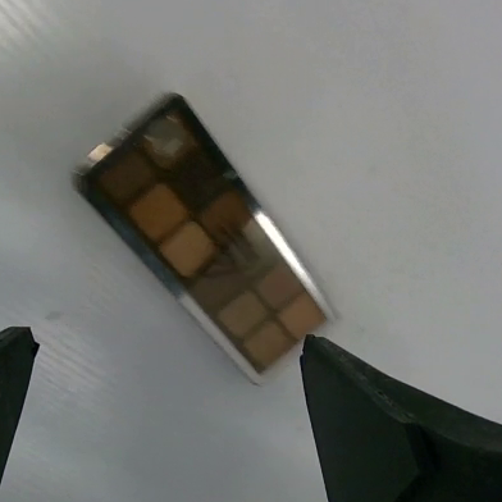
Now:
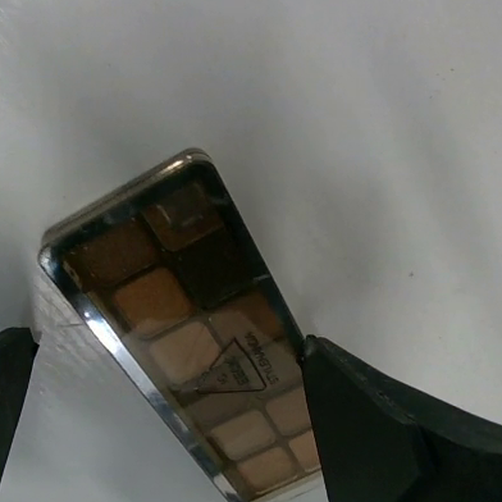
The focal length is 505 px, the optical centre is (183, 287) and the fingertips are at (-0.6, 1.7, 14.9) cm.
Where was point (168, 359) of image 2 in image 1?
[176, 257]
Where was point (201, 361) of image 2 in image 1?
[200, 254]
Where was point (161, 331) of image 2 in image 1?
[167, 235]
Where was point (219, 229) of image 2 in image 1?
[195, 147]
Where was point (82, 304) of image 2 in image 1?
[112, 218]
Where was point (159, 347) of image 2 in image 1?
[168, 248]
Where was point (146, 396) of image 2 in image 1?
[167, 289]
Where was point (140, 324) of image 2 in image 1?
[151, 231]
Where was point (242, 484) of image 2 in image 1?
[252, 358]
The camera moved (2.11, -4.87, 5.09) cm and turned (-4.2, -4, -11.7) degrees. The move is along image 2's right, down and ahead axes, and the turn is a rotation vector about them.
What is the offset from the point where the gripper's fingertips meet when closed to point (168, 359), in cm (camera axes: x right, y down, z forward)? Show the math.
Same point in image 1: (176, 257)
Lens distortion: small
With the camera's turn undone = (176, 257) rotated by (4.2, 4, 11.7) degrees = (221, 223)
Disparity in y = 223 - 359 = -136 px
Pixels from centre = 223 - 287 = -64 px
Depth = (focal length * move down - pixels from centre * move ahead) / disparity = (505 * (-4.87) - (-64) * 5.09) / (-136) = (-2459.35 - (-325.76)) / (-136) = -2133.59 / (-136) = 15.7 cm
Right of the camera = (x - centre x) * depth / focal length = (168 - 183) * 15.7 / 505 = -0.5 cm
Down from the camera = (y - centre y) * depth / focal length = (359 - 287) * 15.7 / 505 = 2.2 cm
Offset = (right, down, depth) - fingertips = (-0.5, 2.2, 15.7) - (-0.6, 1.7, 14.9) = (0.1, 0.5, 0.8) cm
Between the fingers? yes
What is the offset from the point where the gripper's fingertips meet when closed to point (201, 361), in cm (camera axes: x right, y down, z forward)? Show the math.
Same point in image 1: (200, 254)
Lens distortion: small
With the camera's turn undone = (200, 254) rotated by (4.2, 4, 11.7) degrees = (246, 224)
Disparity in y = 224 - 361 = -137 px
Pixels from centre = 224 - 287 = -63 px
Depth = (focal length * move down - pixels from centre * move ahead) / disparity = (505 * (-4.87) - (-63) * 5.09) / (-137) = (-2459.35 - (-320.67)) / (-137) = -2138.68 / (-137) = 15.6 cm
Right of the camera = (x - centre x) * depth / focal length = (201 - 183) * 15.6 / 505 = 0.6 cm
Down from the camera = (y - centre y) * depth / focal length = (361 - 287) * 15.6 / 505 = 2.3 cm
Offset = (right, down, depth) - fingertips = (0.6, 2.3, 15.6) - (-0.6, 1.7, 14.9) = (1.2, 0.6, 0.7) cm
Between the fingers? yes
